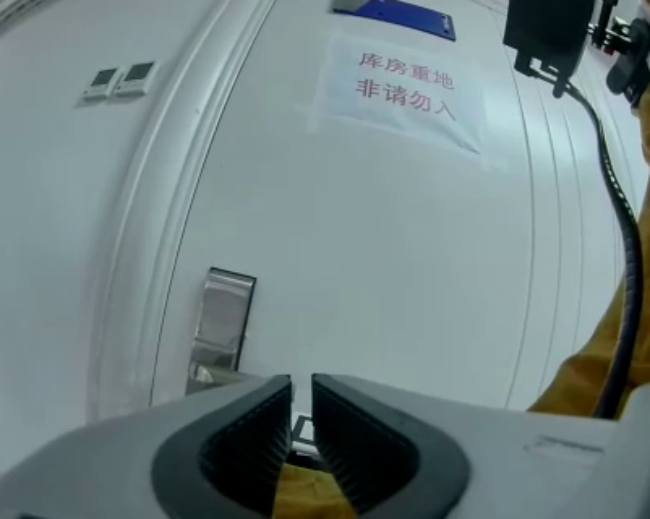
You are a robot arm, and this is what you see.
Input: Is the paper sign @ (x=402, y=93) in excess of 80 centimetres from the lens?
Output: no
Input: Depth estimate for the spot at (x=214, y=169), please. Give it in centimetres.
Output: Depth: 34.6 centimetres.
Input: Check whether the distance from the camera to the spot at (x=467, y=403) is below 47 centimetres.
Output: yes
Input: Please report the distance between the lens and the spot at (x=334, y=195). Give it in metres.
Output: Its depth is about 0.354 metres.
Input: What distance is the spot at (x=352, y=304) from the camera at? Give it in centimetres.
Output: About 33.9 centimetres from the camera.
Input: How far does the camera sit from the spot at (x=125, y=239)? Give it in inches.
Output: 11.9 inches.
